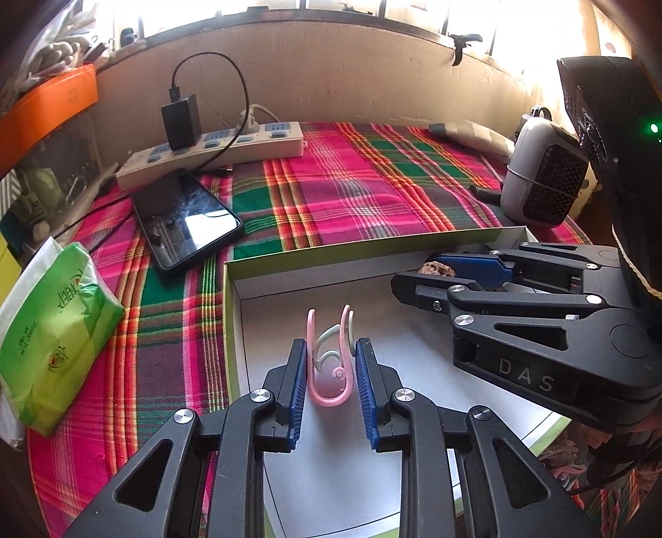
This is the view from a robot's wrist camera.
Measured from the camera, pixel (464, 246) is 172 mm away.
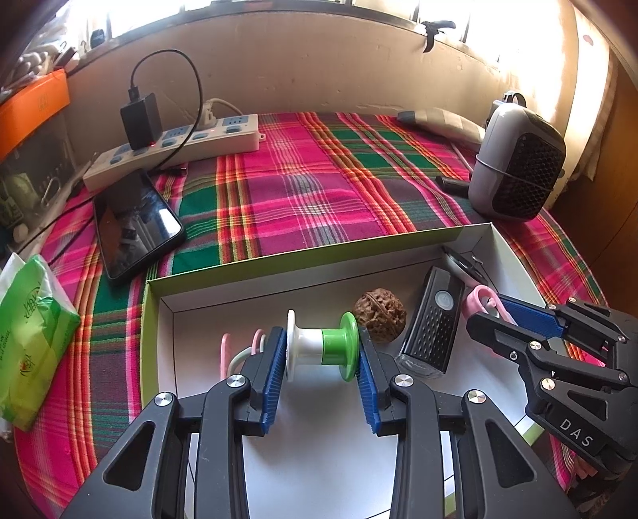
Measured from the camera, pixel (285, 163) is 243 mm away.
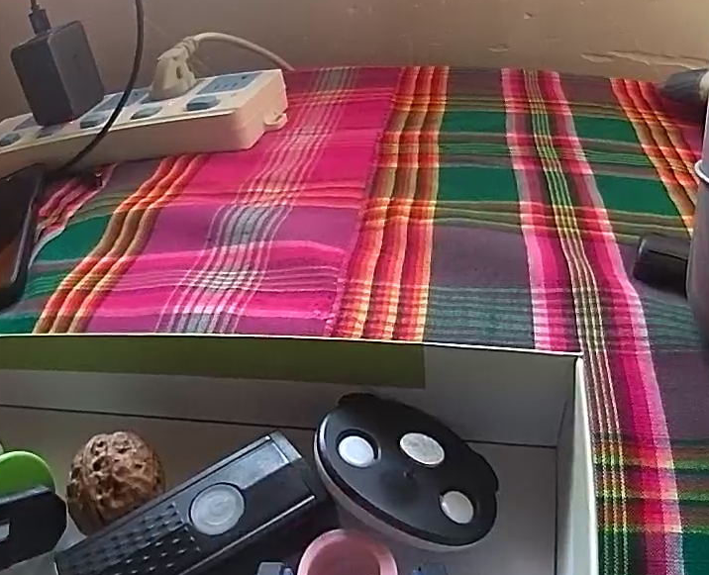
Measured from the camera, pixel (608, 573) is 126 mm away.
